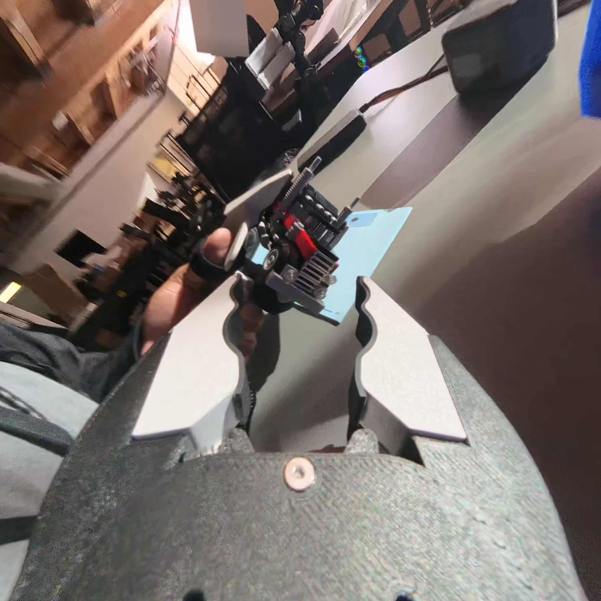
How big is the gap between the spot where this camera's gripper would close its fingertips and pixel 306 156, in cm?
38.0

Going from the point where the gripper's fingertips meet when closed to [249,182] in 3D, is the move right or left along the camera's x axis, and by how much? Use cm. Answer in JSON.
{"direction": "left", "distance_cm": 26.7}

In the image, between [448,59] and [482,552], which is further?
[448,59]

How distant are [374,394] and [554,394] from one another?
9.8cm

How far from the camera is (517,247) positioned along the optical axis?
0.496 feet

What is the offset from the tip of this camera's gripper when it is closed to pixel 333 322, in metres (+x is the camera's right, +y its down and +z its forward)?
(0.030, 0.034, 0.062)

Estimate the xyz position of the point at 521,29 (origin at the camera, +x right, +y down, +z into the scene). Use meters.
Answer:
(0.175, -0.215, 0.200)

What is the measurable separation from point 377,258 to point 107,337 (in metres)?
2.262

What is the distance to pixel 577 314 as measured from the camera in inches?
4.63

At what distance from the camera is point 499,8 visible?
0.643 ft

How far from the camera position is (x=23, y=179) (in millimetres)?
3974

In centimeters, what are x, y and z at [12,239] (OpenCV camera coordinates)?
(-560.3, -118.6, 491.4)

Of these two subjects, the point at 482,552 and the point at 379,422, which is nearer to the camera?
the point at 482,552

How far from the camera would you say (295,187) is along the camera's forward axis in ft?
0.539

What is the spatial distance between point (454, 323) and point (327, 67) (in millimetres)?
1233

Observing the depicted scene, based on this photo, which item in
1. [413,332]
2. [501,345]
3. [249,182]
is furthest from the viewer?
[249,182]

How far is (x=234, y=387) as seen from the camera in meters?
0.072

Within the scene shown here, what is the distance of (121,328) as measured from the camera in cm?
197.7

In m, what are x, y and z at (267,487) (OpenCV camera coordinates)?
(-0.006, 0.036, 0.049)

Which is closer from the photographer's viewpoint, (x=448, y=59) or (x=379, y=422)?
(x=379, y=422)

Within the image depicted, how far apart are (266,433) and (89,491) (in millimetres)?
161

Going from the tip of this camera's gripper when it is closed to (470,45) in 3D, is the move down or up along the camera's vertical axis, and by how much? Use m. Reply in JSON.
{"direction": "up", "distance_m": 0.216}

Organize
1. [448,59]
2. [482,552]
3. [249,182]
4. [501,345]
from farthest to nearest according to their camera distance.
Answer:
[249,182] > [448,59] > [501,345] > [482,552]

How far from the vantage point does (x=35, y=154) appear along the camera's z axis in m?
4.791

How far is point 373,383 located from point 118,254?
2838 mm

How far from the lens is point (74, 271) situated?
195.59 inches

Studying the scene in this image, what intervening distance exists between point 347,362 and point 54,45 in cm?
682.2
